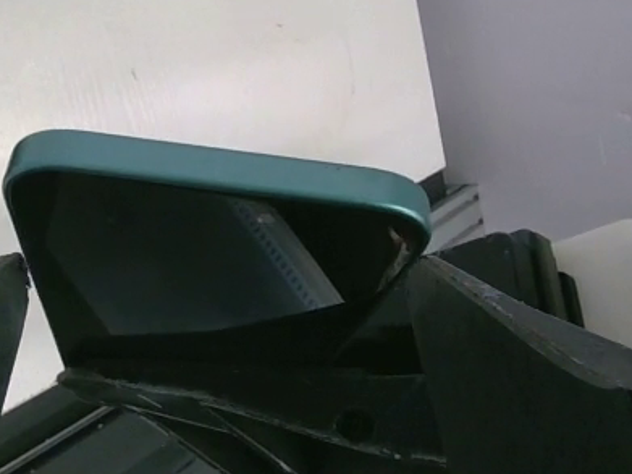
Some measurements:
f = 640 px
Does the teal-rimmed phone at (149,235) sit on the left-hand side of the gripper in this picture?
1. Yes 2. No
1
